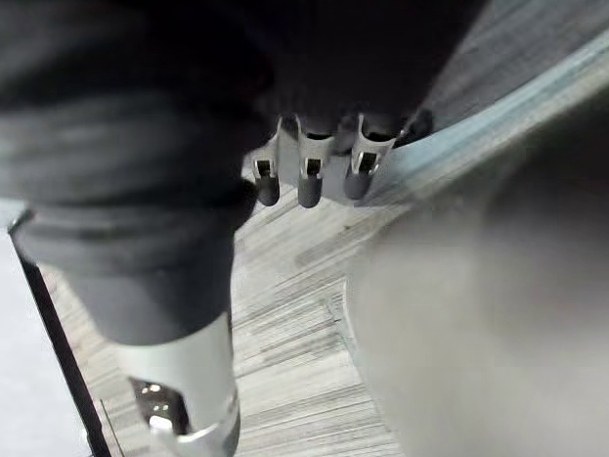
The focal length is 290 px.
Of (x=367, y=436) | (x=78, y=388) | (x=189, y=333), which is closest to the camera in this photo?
(x=189, y=333)

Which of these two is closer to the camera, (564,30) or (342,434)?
(564,30)

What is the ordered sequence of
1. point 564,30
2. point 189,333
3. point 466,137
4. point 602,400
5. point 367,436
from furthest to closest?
point 367,436 > point 466,137 > point 564,30 > point 602,400 > point 189,333

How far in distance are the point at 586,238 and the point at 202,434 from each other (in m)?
0.16

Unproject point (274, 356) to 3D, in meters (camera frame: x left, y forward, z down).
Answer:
(0.074, 0.714, 0.317)

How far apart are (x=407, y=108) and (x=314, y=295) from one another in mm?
613

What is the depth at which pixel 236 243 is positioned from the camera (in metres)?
0.74

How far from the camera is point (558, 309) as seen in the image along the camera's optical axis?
125 mm

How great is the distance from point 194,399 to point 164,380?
0.035ft

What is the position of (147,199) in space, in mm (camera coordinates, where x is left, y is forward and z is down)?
(27, 51, -5)

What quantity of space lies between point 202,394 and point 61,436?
52.98 inches

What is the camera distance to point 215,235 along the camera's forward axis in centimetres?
6.2

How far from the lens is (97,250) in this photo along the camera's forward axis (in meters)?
0.05

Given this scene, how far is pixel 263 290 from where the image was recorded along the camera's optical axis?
71.6 cm

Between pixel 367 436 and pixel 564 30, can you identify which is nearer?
pixel 564 30

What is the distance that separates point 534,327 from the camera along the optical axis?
0.426 ft

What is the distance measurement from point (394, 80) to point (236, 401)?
0.10m

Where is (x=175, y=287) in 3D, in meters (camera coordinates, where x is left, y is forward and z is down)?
(0.027, 0.061, 0.012)

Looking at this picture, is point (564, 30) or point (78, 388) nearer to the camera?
point (564, 30)

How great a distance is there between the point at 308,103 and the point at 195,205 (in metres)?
0.04

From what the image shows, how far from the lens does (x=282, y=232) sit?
689 millimetres

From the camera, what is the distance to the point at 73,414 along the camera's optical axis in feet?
3.25

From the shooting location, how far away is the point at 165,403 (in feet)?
0.22
